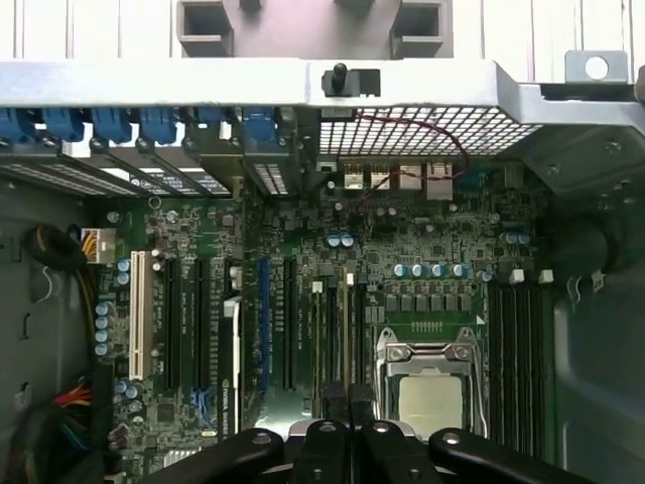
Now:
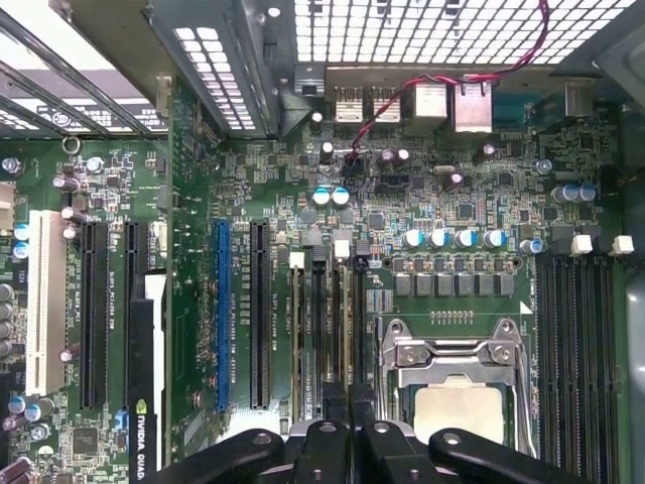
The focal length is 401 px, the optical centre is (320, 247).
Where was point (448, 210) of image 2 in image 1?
[425, 249]
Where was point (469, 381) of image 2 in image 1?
[438, 372]
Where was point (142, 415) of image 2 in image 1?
[226, 388]
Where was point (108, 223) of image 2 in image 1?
[181, 258]
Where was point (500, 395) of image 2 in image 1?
[460, 382]
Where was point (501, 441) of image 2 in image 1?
[461, 414]
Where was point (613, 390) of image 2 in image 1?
[541, 379]
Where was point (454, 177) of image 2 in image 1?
[427, 228]
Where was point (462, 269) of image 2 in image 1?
[434, 292]
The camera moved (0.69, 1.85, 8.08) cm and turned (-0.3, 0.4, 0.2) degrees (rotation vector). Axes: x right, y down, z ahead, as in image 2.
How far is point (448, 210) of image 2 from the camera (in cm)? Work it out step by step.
Match in image 1: (425, 249)
Lens distortion: small
Without the rotation = (425, 249) rotated by (0.3, -0.4, -0.2) degrees = (422, 247)
Shift in y = 247 - 210 = 37 px
Pixels from centre = 247 - 247 = 0 px
Depth = (focal length · move down - pixels from centre · move ahead) / shift = (401 · 1.85 - 0 · 8.08) / 37 = (741.85 - 0) / 37 = 741.85 / 37 = 20.1 cm
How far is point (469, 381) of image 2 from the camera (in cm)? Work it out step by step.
Match in image 1: (438, 372)
Lens distortion: small
Without the rotation = (438, 372) rotated by (0.3, -0.4, -0.2) degrees = (435, 369)
Shift in x = 435 - 469 = -34 px
Pixels from centre = 435 - 320 = 115 px
Depth = (focal length · move right - pixels from centre · move ahead) / shift = (401 · 0.69 - 115 · 8.08) / (-34) = (276.69 - 929.2) / (-34) = -652.51 / (-34) = 19.2 cm
